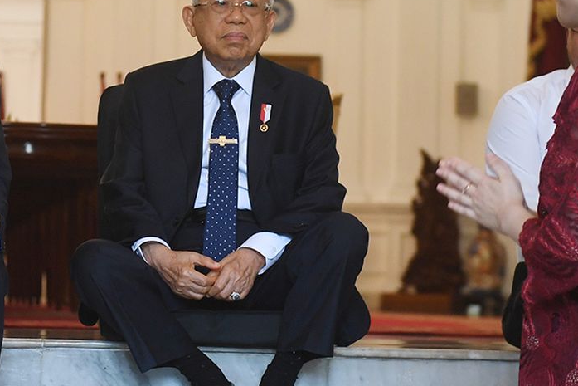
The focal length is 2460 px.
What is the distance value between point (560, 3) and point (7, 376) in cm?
275

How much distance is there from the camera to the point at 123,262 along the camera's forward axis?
6.02m

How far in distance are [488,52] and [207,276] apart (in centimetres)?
1241

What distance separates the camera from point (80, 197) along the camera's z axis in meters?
10.5

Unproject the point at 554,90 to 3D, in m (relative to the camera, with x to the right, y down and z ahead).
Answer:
(0.69, -0.27, 6.36)

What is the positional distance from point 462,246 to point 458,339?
898 cm

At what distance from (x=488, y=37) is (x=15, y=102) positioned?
787 cm

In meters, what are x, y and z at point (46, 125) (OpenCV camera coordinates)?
(-0.99, -0.27, 9.99)

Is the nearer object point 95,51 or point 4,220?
point 4,220

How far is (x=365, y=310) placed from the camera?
6.38m

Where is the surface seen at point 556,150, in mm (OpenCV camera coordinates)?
(375, -59, 3458)

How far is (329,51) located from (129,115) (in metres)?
11.3

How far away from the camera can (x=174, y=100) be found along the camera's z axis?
674cm

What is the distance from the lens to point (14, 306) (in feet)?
37.8

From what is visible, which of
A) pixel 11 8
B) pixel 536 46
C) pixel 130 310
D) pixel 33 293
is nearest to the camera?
pixel 130 310

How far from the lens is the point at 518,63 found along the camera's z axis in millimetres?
17474

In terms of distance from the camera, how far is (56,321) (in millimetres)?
9553

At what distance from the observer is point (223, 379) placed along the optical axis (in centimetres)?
602

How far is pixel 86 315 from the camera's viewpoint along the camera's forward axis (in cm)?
656

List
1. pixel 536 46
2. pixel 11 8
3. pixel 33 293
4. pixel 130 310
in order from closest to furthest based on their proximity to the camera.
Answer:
pixel 130 310, pixel 33 293, pixel 536 46, pixel 11 8

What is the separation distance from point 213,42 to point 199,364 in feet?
3.50

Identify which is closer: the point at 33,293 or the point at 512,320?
the point at 512,320

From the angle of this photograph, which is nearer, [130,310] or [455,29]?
[130,310]
